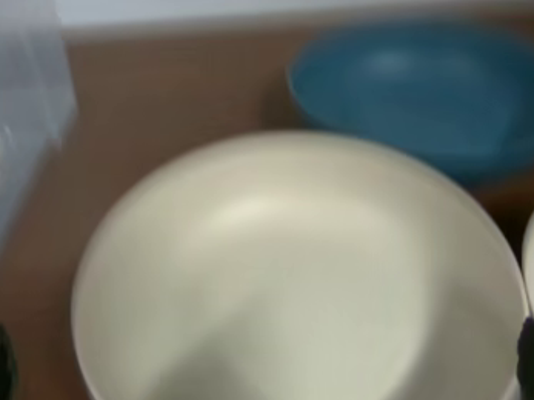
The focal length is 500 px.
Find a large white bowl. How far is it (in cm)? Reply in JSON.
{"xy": [300, 308], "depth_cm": 26.8}
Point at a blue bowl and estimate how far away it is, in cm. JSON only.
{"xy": [445, 90], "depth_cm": 43.0}
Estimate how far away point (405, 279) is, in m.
0.274
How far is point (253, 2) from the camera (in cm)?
57.9
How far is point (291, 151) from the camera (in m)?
0.304
